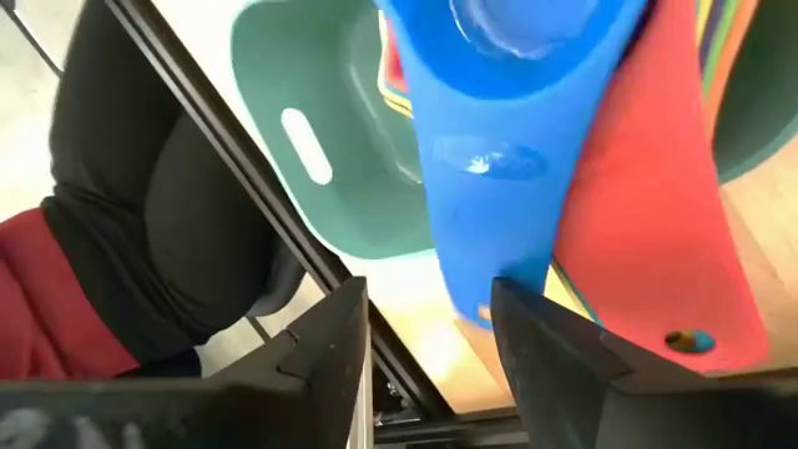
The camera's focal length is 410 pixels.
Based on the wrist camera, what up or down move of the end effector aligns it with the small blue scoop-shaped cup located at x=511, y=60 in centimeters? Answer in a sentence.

Measured in the wrist cam image, the small blue scoop-shaped cup located at x=511, y=60's vertical distance from the end effector's aim line is 5.8 centimetres up.

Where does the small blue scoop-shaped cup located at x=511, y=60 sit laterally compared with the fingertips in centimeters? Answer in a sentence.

The off-center distance of the small blue scoop-shaped cup located at x=511, y=60 from the gripper centerline is 1.1 centimetres to the right.

